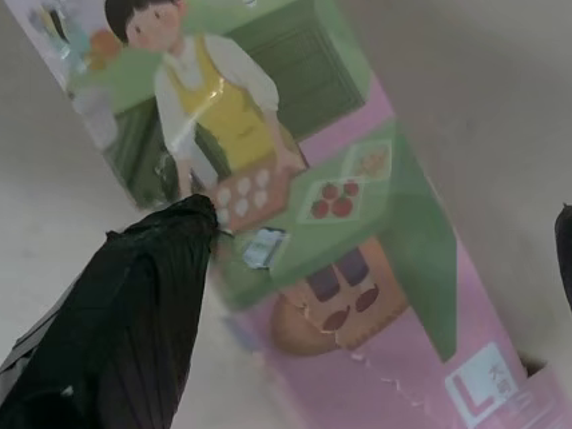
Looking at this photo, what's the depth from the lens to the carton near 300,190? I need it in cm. It's roughly 10.7 cm from the lens.
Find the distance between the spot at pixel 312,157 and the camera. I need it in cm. Maybe 10.7 cm.
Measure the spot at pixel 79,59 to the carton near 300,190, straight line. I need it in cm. Around 4.7 cm.
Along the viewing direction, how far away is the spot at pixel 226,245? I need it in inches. It's roughly 4.2 in from the lens.
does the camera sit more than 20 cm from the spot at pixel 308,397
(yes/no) no
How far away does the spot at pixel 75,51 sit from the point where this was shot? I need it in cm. 9.2 cm from the camera.
